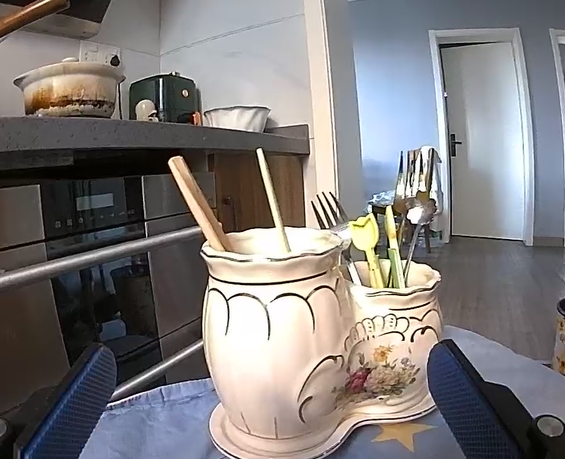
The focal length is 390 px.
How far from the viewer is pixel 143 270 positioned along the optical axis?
2.009 ft

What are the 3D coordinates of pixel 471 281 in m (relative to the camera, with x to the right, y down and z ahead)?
(1.202, 0.319, 2.263)

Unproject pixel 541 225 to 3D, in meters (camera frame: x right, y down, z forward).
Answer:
(2.373, -0.055, 3.004)

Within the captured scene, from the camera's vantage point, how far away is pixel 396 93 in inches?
136.26

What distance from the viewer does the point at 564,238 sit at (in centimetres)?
290.7

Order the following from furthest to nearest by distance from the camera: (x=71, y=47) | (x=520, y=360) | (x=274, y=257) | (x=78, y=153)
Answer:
(x=71, y=47) → (x=78, y=153) → (x=520, y=360) → (x=274, y=257)

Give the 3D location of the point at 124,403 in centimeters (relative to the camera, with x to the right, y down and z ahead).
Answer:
(-13.1, 14.4, 28.3)

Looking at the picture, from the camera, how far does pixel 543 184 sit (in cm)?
293.9

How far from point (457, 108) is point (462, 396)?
3883mm

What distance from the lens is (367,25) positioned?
11.324 ft

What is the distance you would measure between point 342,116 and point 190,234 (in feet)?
2.33

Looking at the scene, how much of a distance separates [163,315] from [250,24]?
980mm

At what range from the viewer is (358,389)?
23.4 centimetres

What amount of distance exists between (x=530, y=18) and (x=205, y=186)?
12.095ft

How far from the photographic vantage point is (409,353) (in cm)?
23.7

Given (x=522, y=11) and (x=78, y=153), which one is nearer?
(x=78, y=153)

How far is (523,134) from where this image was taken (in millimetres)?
3007

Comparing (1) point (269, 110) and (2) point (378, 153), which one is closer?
(1) point (269, 110)

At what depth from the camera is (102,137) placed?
0.50 meters

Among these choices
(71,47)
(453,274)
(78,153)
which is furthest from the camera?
(453,274)

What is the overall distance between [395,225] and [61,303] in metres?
0.44

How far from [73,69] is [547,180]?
3.61 metres

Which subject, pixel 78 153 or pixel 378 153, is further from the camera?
pixel 378 153
